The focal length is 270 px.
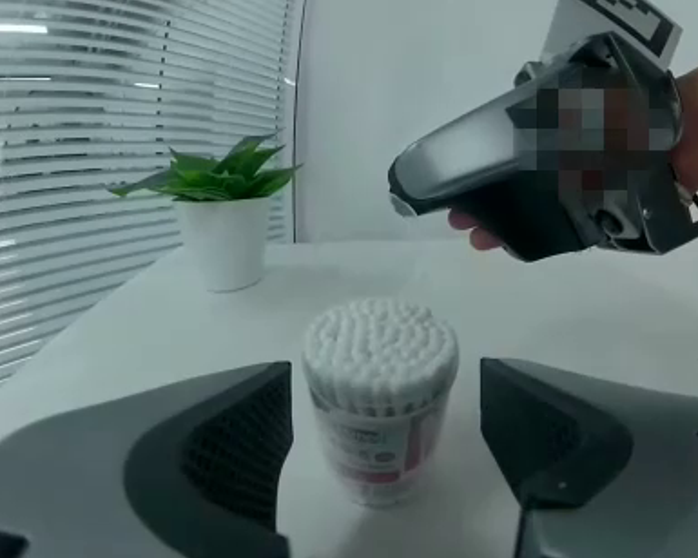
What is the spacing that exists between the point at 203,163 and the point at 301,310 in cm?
20.7

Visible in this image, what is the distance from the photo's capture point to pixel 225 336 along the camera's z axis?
231 millimetres

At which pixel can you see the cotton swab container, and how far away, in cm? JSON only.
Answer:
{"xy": [381, 388], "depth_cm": 7.8}

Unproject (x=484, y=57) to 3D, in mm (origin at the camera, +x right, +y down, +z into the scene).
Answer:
(289, -490, 431)

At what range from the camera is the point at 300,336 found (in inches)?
9.14

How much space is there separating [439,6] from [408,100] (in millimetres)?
265

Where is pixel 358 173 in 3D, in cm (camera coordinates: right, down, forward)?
(1.7, -25.1, 61.9)

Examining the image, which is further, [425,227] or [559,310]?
[425,227]

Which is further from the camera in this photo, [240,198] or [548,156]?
[240,198]

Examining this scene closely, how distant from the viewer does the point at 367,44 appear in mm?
513

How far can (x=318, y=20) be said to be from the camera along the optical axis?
49.5cm

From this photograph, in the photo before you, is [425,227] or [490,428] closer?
[490,428]

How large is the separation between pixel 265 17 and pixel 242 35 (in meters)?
0.08

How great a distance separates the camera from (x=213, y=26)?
1.200ft

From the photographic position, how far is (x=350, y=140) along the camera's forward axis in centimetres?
60.1

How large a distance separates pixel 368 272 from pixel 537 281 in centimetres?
21.6

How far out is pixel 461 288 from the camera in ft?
0.97

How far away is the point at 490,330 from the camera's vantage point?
0.21m
